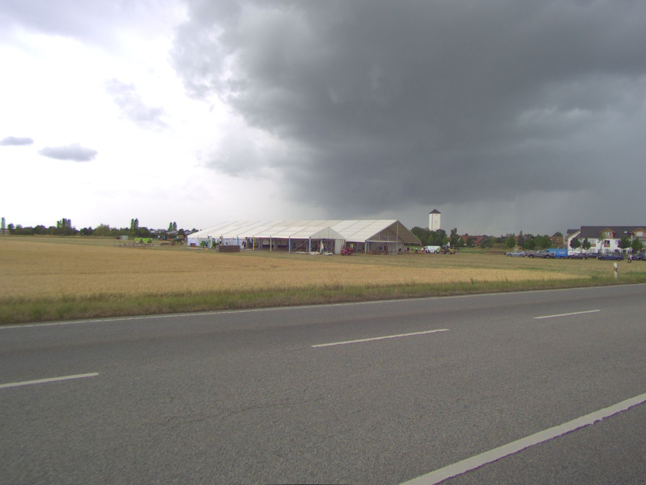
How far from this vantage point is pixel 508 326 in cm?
780

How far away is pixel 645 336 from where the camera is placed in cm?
707

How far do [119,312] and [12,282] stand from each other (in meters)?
7.24

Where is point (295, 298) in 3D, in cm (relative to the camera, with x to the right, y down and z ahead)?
(-76, 147, 1090)

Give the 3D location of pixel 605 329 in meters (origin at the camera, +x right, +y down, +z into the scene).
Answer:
(5.29, 1.57, 7.61)

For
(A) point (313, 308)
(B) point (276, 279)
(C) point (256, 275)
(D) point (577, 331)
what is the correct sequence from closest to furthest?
(D) point (577, 331)
(A) point (313, 308)
(B) point (276, 279)
(C) point (256, 275)

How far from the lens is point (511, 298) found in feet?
40.1

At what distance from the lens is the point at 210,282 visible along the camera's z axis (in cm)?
1400

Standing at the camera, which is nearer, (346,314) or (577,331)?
(577,331)

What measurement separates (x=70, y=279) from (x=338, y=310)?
33.9 feet

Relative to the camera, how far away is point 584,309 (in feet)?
33.4

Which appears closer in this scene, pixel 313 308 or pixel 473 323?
pixel 473 323

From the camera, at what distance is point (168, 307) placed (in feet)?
30.0

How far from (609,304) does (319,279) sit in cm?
951

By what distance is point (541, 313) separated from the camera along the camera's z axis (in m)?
9.29

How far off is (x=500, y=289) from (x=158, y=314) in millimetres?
11827

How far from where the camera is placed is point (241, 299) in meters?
10.2

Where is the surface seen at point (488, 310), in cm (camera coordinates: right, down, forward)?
(402, 158, 977)

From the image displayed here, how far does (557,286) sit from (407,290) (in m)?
7.45

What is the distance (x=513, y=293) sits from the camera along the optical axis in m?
13.6

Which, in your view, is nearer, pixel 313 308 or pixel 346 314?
pixel 346 314

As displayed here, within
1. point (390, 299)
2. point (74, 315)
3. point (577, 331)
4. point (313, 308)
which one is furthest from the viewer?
point (390, 299)

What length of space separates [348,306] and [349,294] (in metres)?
1.90
